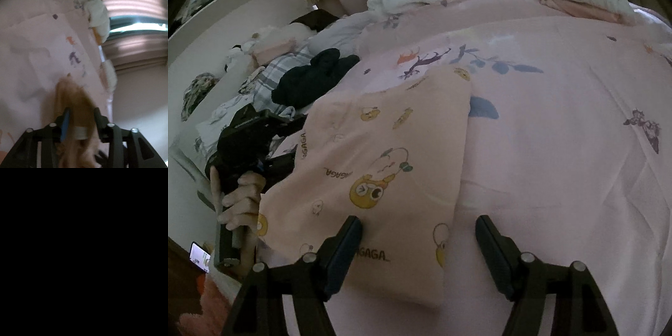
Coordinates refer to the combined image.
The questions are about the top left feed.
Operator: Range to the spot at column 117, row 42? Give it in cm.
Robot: Approx. 115.9 cm
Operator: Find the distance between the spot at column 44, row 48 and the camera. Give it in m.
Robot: Approx. 0.117 m
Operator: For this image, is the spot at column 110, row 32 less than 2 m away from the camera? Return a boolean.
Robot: True
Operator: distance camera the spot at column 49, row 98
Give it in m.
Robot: Approx. 0.109 m
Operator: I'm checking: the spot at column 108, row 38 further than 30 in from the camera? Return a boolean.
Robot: True
